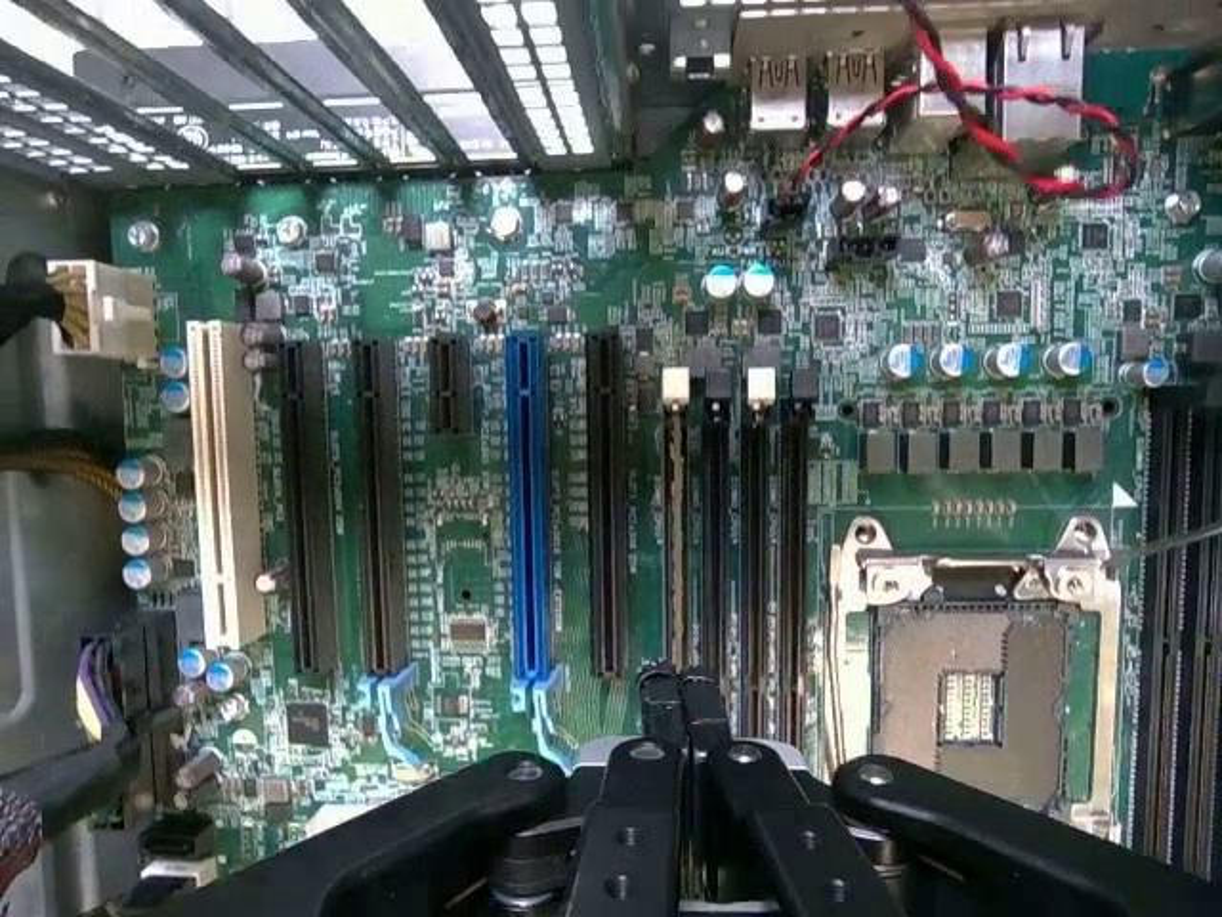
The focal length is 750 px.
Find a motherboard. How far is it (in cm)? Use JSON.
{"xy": [476, 249], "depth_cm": 19.8}
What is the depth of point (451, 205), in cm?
19.8
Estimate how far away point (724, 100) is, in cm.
18.6
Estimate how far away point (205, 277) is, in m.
0.203
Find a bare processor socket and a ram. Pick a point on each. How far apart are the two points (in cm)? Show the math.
Bare processor socket: pixel (976, 671), depth ≈ 19.7 cm
Ram: pixel (671, 537), depth ≈ 19.9 cm
Difference in the image plane ≈ 8.8 cm
Depth difference = 19.9 - 19.7 = 0.2 cm
Total distance = √(difference in the image plane² + depth difference²) = √(8.8² + 0.2²) = 8.8 cm
